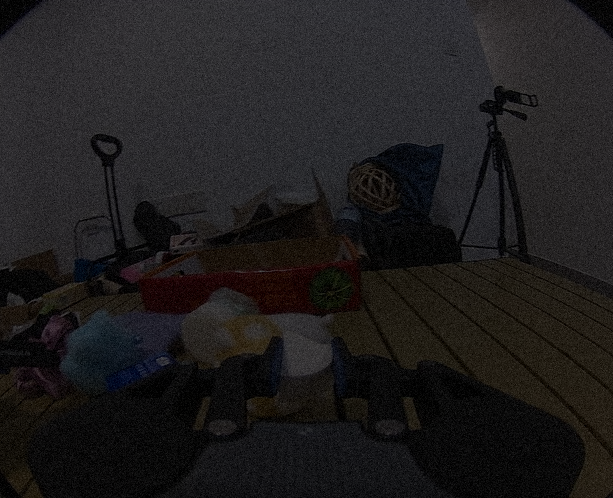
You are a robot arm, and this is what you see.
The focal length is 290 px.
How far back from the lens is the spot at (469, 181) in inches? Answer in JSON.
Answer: {"answer_in": 43.7}
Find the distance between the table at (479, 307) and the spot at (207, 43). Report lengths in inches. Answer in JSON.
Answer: {"answer_in": 56.0}
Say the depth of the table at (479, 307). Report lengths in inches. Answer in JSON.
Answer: {"answer_in": 13.5}
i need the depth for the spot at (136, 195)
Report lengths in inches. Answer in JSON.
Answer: {"answer_in": 42.8}
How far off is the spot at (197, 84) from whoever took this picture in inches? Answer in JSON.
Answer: {"answer_in": 38.2}
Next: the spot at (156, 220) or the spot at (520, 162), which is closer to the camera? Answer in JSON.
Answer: {"answer": "spot at (156, 220)"}
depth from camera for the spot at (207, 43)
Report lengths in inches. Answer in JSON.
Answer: {"answer_in": 35.8}
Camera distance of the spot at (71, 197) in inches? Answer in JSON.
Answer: {"answer_in": 41.7}
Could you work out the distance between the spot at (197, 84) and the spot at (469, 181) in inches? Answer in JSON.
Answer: {"answer_in": 51.1}
